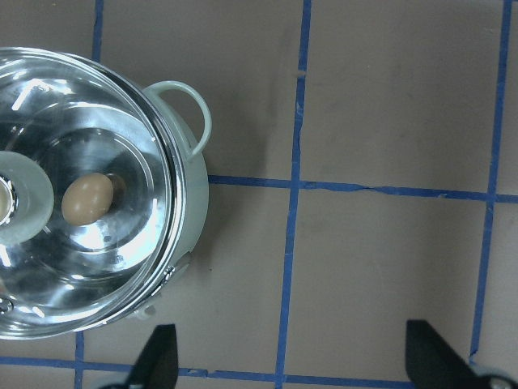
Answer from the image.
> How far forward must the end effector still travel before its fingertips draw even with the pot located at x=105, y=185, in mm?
216 millimeters
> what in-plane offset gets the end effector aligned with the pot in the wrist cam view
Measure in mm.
166 millimeters left, 47 millimeters up
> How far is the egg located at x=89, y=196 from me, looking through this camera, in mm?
364 millimeters
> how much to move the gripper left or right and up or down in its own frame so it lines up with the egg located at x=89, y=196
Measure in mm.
180 millimeters left, 37 millimeters up
